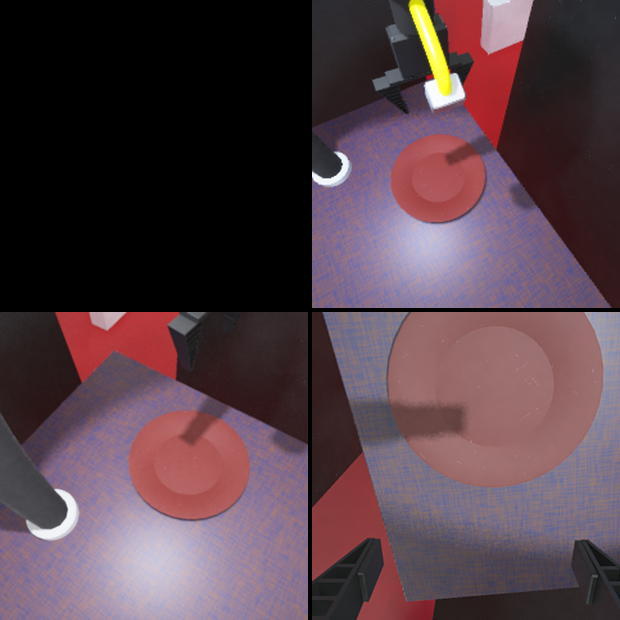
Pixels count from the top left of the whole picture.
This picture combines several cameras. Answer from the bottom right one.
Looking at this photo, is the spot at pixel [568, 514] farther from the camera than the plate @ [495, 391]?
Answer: Yes.
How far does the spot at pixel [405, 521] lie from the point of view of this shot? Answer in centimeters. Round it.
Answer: The spot at pixel [405, 521] sits about 43 cm away.
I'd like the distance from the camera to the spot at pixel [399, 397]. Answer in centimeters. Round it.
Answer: That's 34 cm.
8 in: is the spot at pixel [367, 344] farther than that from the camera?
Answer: Yes.
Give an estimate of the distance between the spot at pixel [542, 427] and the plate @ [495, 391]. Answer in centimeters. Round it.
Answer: approx 7 cm
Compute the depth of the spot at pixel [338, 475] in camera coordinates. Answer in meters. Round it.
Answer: 1.01 m or so.
